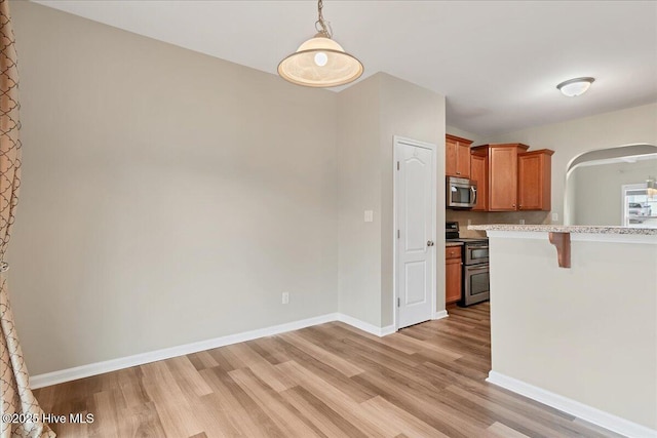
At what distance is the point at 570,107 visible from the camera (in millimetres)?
4645

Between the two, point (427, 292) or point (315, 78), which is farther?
point (427, 292)

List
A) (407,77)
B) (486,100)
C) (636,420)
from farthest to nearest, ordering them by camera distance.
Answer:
(486,100), (407,77), (636,420)

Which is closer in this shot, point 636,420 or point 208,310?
point 636,420

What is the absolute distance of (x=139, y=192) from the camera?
2775 millimetres

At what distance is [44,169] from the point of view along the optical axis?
7.91ft

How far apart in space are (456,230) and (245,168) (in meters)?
3.56

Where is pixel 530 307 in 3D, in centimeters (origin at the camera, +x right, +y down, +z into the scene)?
(143, 62, 230)

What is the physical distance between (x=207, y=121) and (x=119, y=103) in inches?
28.1

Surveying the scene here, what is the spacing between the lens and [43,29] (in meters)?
2.42

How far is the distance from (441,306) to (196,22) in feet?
13.1

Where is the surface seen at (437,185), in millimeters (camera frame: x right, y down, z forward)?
(1371, -425, 4074)

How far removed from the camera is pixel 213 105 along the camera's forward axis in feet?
10.3

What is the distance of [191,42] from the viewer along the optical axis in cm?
293

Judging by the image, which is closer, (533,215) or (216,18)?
(216,18)

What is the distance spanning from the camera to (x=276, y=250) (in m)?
3.54

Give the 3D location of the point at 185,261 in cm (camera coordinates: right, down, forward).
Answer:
(-131, 39, 298)

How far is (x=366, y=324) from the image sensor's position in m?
3.61

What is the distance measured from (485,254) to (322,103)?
3299mm

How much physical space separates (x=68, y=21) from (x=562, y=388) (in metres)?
4.43

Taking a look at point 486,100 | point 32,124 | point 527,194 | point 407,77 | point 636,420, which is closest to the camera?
point 636,420

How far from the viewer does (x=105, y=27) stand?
2.66 m

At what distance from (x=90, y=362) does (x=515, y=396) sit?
320 centimetres
